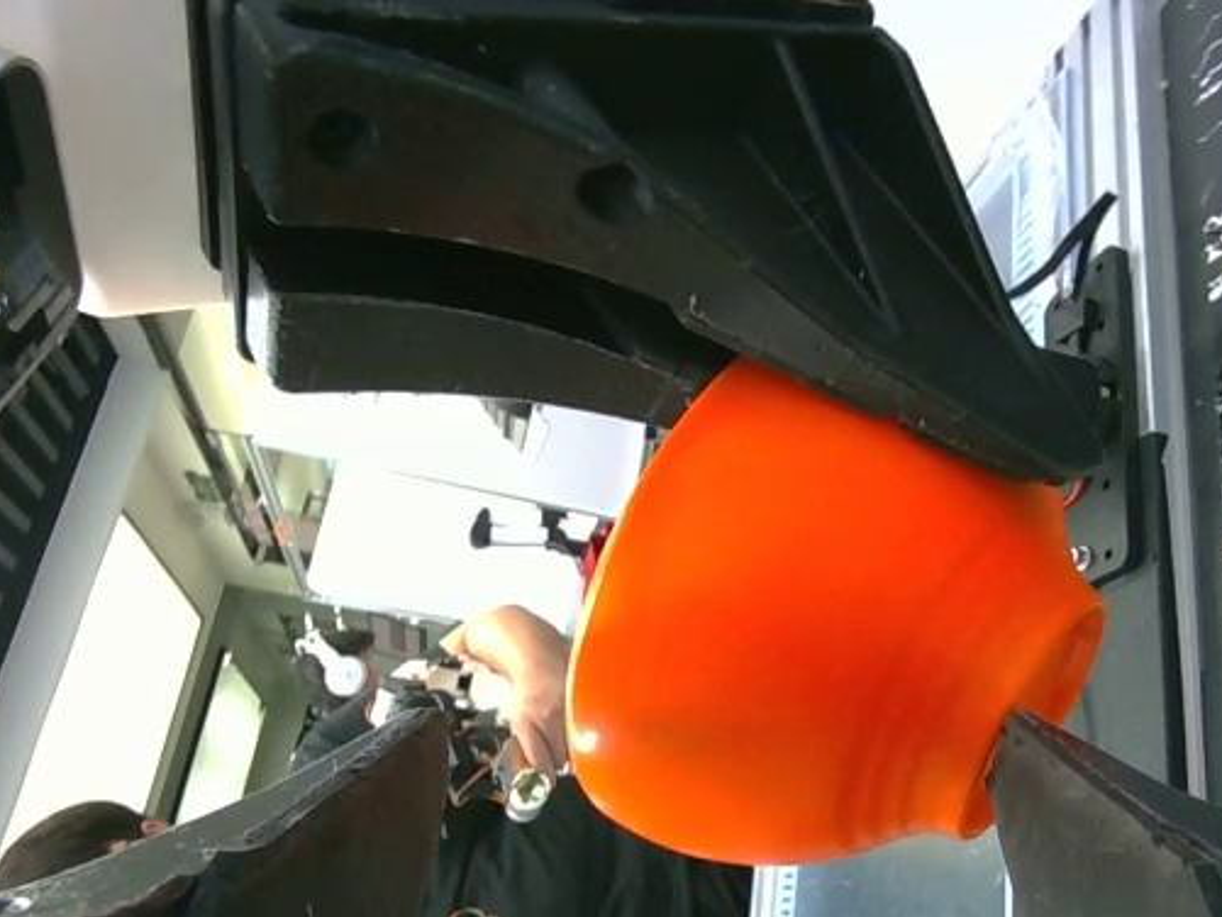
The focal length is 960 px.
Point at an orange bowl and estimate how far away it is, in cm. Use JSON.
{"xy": [828, 603], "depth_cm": 13.7}
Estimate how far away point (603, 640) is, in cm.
14.4
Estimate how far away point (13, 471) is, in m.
3.689
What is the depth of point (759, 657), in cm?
13.8
